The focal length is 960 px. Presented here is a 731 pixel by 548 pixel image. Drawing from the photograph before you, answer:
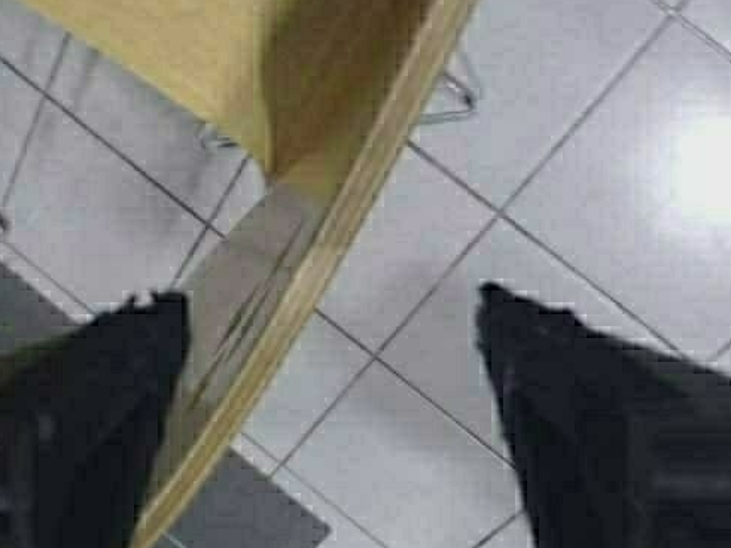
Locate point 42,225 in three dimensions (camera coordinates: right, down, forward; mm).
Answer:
(-437, -66, 1310)

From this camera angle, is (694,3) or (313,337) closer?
(694,3)

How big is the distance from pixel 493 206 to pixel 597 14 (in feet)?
0.81

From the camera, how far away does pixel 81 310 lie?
4.495ft

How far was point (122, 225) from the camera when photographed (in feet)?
4.14

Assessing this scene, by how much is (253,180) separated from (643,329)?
0.49 m

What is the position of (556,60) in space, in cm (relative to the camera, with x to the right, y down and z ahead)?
(19.5, -21.9, 98.6)

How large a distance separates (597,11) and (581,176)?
179mm

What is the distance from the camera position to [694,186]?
993 mm

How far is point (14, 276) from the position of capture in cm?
137.9

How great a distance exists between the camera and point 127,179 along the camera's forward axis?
1.22 metres

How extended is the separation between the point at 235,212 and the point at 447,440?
40.9 centimetres

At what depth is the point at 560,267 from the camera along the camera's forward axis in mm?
1099

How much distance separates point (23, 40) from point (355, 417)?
64.8cm

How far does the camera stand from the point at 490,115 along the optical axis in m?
1.04

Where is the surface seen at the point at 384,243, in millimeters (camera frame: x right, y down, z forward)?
(24, -37, 1177)

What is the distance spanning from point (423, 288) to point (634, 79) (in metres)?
0.37

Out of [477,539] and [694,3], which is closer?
[694,3]

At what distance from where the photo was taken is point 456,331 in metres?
1.20

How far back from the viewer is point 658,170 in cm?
100.0
